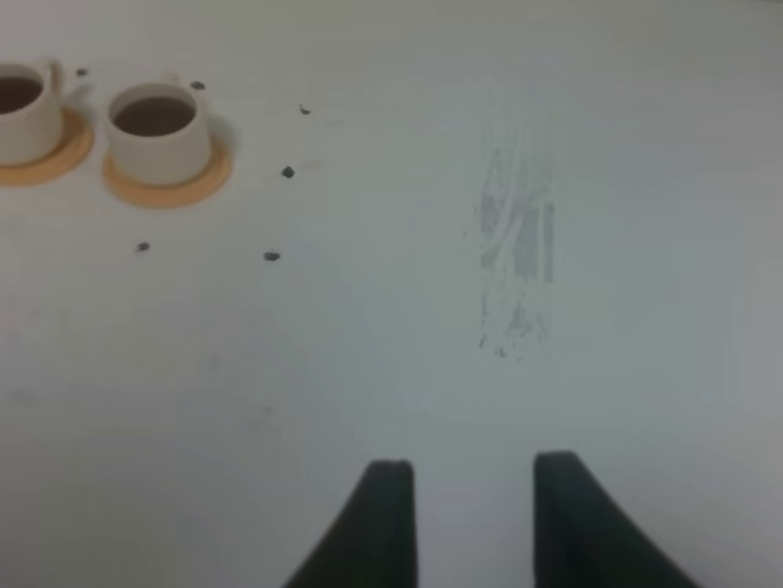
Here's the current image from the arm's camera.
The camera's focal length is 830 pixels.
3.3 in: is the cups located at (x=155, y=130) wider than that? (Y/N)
N
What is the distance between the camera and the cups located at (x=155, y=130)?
About 19.8 in from the camera.
